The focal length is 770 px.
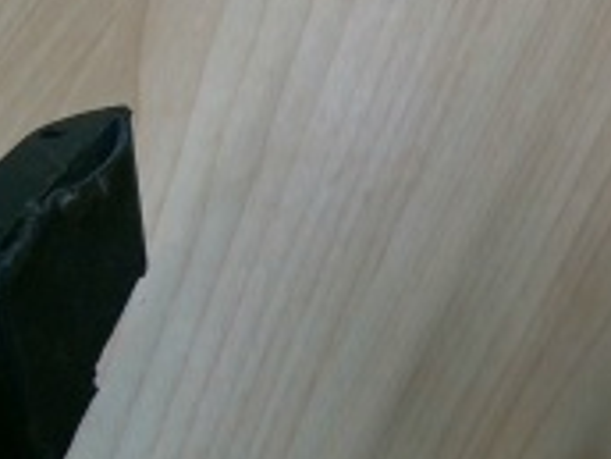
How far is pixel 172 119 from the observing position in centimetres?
17.2

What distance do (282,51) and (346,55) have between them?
15mm

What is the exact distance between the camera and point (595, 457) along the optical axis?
0.416 feet

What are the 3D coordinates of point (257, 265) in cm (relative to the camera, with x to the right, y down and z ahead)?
(-0.9, 0.7, 15.6)

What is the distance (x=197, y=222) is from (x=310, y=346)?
3.6cm

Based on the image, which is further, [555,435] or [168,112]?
[168,112]

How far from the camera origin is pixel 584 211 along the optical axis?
13.7 centimetres

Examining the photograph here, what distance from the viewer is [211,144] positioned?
167 mm

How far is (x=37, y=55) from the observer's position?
18.9cm

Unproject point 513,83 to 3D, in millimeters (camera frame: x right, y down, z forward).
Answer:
(41, -29, 148)

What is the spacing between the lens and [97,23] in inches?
7.33

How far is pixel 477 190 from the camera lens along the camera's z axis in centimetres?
14.5

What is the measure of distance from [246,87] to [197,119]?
0.013 m

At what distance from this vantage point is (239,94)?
16.8 centimetres

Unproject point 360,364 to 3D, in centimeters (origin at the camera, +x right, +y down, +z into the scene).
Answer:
(1.0, 2.5, 14.4)

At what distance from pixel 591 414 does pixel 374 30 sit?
0.087 meters

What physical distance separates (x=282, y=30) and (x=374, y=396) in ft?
0.266

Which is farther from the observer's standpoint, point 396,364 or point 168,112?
point 168,112

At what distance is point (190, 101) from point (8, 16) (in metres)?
0.060

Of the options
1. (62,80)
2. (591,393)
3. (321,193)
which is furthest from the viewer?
(62,80)

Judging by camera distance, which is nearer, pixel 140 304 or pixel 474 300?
pixel 474 300

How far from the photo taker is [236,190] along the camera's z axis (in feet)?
0.531

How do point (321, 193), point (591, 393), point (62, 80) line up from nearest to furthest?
point (591, 393), point (321, 193), point (62, 80)
